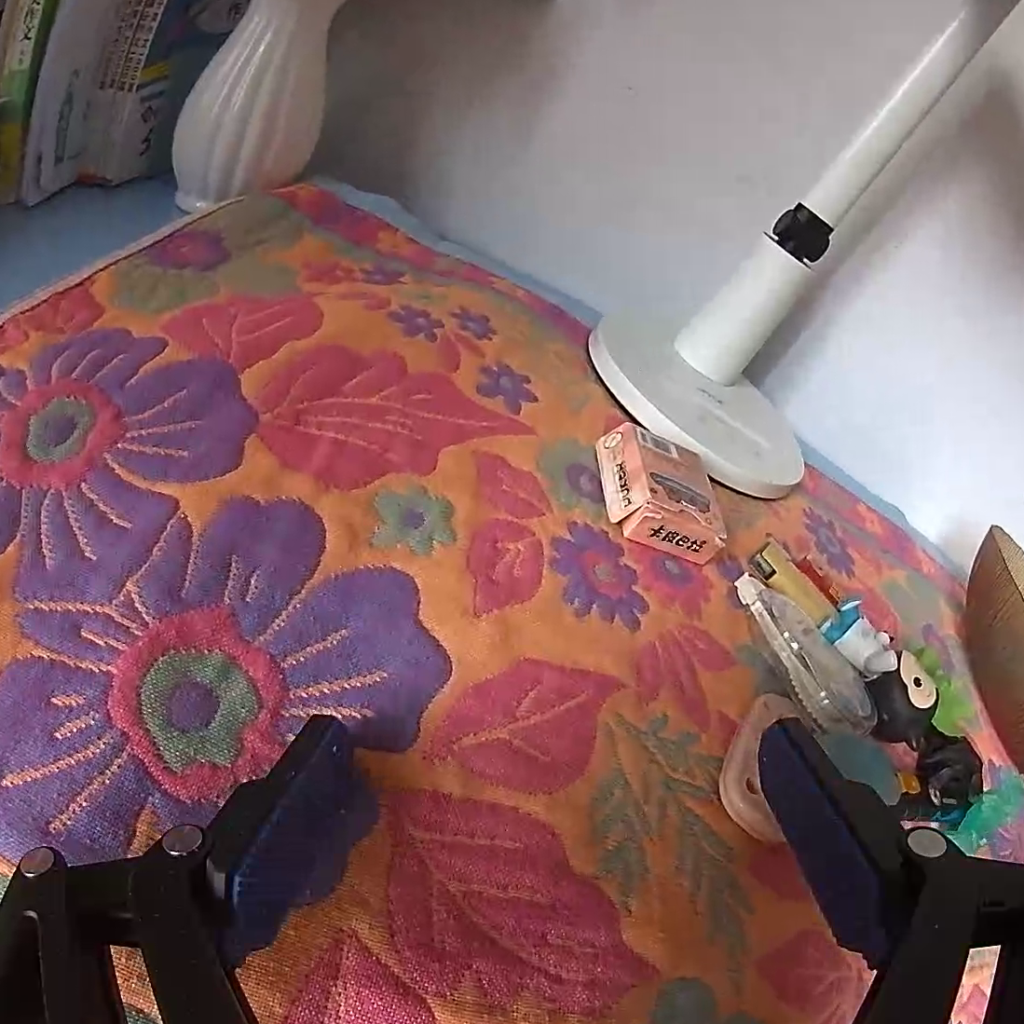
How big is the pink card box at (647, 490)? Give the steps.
True size ~ 5.7 cm
Edge pixels: (598, 467), (724, 526)
Size in pixels = sqrt((724 - 598)**2 + (526 - 467)**2) = 139 px
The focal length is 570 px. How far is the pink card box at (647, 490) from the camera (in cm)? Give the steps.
Depth = focal length * true size / size in pixels = 570 * 5.7 / 139 = 23.4 cm
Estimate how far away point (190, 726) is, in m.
0.10
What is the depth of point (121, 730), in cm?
8.9
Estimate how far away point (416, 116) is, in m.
0.32
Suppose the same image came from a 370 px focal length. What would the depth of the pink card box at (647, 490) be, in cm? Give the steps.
Depth = focal length * true size / size in pixels = 370 * 5.7 / 139 = 15.2 cm
